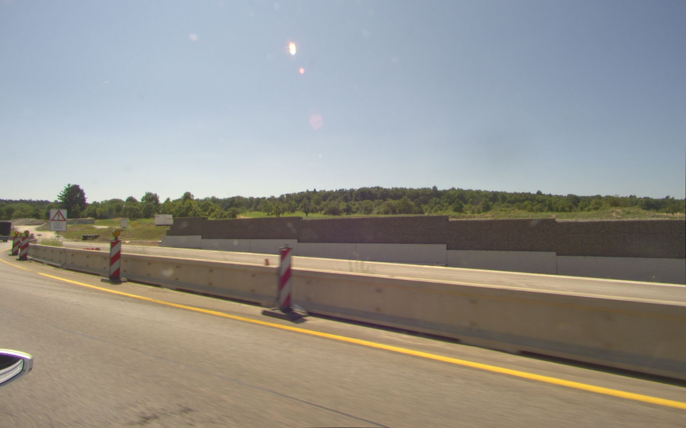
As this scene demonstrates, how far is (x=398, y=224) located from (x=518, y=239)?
1248cm

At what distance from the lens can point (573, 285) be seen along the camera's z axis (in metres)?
23.0

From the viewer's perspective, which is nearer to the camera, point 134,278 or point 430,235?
point 134,278

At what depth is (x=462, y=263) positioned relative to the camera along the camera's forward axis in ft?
119

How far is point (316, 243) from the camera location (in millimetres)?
45850

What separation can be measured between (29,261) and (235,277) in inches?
606

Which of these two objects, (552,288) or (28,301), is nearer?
(28,301)

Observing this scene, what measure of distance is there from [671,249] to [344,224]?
30.7m

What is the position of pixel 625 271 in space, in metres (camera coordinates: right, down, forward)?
(23.66, 4.15, 29.38)

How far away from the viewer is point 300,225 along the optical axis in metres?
47.6

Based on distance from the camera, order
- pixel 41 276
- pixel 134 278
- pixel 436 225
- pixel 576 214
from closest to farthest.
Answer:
pixel 134 278
pixel 41 276
pixel 436 225
pixel 576 214

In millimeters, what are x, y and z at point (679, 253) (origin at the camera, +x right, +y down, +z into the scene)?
(26726, 2502, 27900)

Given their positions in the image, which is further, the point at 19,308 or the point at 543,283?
the point at 543,283

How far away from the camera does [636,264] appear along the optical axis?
29.0 m

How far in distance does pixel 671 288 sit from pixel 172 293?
1159 inches

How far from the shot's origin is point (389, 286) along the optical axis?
1965 cm

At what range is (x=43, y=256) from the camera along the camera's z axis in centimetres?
1682

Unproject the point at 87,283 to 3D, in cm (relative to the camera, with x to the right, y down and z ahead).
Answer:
(-720, 171, 987)

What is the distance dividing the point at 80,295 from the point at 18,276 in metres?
5.31

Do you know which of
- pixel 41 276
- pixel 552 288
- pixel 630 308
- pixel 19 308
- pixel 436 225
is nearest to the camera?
pixel 19 308

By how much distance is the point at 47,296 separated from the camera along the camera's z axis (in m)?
7.90

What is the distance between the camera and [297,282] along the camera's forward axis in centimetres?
673

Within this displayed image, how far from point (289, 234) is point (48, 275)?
37.1 meters
